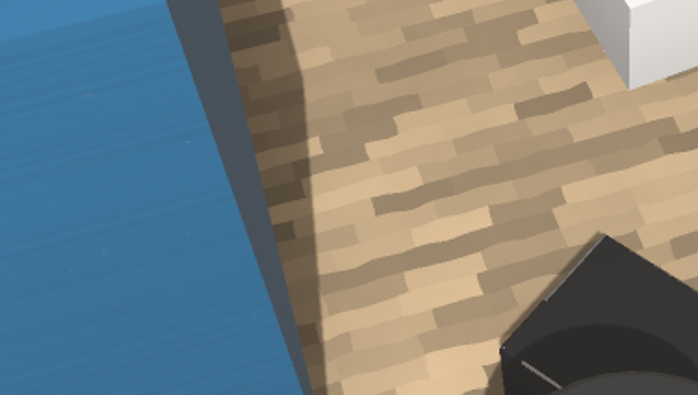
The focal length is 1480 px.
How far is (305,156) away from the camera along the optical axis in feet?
1.796

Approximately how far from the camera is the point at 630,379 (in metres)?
0.303

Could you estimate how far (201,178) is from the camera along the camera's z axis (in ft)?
1.107

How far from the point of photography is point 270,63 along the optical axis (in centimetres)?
57.7

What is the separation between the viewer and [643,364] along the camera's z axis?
440mm
